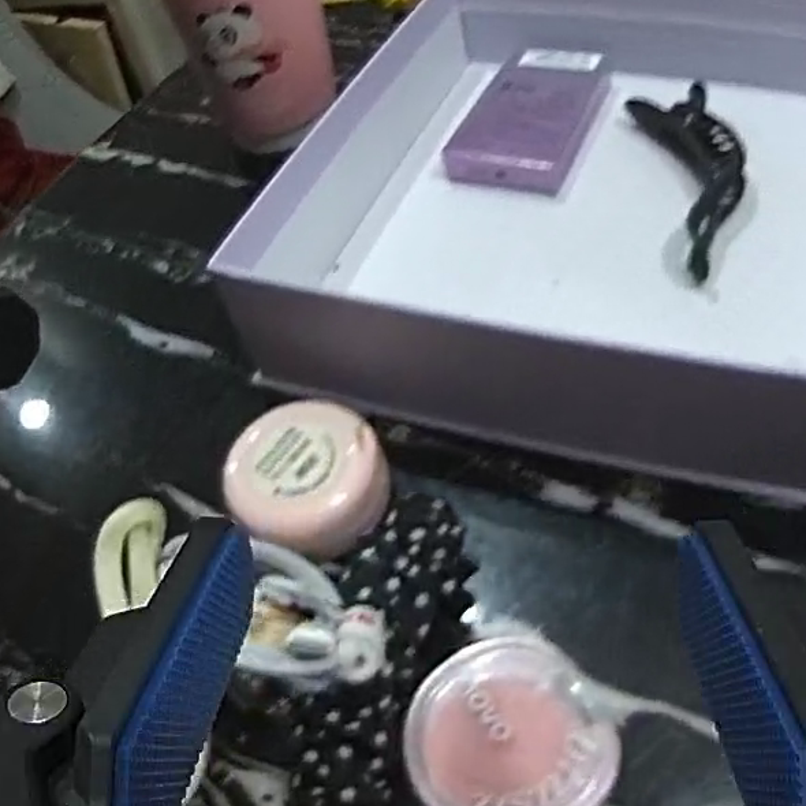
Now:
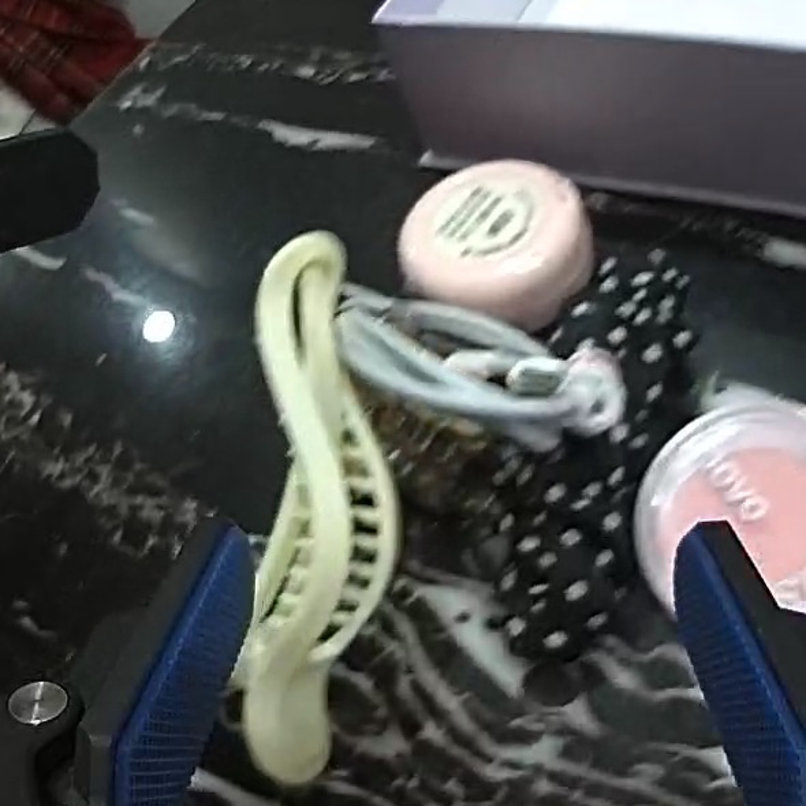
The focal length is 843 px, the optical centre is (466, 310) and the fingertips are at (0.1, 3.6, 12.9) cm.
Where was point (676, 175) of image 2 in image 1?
[469, 417]
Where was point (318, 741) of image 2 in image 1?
out of view
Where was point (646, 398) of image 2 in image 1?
[415, 636]
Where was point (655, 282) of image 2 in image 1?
[428, 536]
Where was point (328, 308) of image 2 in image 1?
[151, 561]
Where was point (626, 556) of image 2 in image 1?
[395, 762]
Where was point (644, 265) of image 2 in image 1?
[421, 519]
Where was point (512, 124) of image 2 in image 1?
[326, 366]
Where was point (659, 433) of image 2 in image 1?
[424, 665]
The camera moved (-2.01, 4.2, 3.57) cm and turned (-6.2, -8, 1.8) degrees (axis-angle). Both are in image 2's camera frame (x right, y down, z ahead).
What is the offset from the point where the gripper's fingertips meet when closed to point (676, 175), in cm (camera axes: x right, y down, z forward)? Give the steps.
Same point in image 1: (469, 417)
Lens distortion: small
Without the rotation = (469, 417) rotated by (6.2, 8, -1.8) degrees = (589, 324)
Parallax in y = 324 − 175 = 149 px
Pixels from centre = 324 − 310 = 14 px
Depth = (focal length × move down − pixels from centre × move ahead) ÷ parallax = (843 × 4.2 − 14 × 3.57) ÷ 149 = (3540.6 − 49.98) ÷ 149 = 3490.62 ÷ 149 = 23.4 cm
Right of the camera ≈ 6.0 cm
Down from the camera ≈ -3.9 cm
From the fingertips = (right, down, depth) − fingertips = (6.0, -3.9, 23.4) − (0.1, 3.6, 12.9) = (5.9, -7.5, 10.5) cm
Between the fingers? no
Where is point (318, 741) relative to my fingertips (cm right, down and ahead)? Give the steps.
Same point in image 1: out of view, so can't triangulate
Estimated depth ≈ 15.9 cm
Right of the camera ≈ -3.1 cm
Down from the camera ≈ 9.1 cm
From the fingertips = (right, down, depth) − fingertips = (-3.1, 9.1, 15.9) − (0.1, 3.6, 12.9) = (-3.2, 5.5, 3.0) cm
Between the fingers? no
